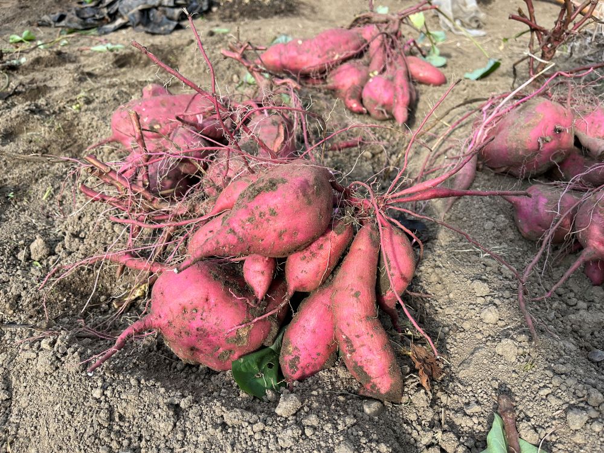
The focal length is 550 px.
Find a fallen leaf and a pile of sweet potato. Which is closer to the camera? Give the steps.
Fallen leaf: at (426, 365), depth ≈ 56.1 cm
Pile of sweet potato: at (357, 67), depth ≈ 99.9 cm
Compare the depths: 56.1 < 99.9
Answer: fallen leaf
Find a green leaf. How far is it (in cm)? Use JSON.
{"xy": [259, 369], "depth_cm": 57.8}
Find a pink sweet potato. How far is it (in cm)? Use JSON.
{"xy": [204, 316], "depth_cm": 57.0}
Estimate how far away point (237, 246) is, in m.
0.553
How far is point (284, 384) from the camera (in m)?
0.578
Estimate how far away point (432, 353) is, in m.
0.578
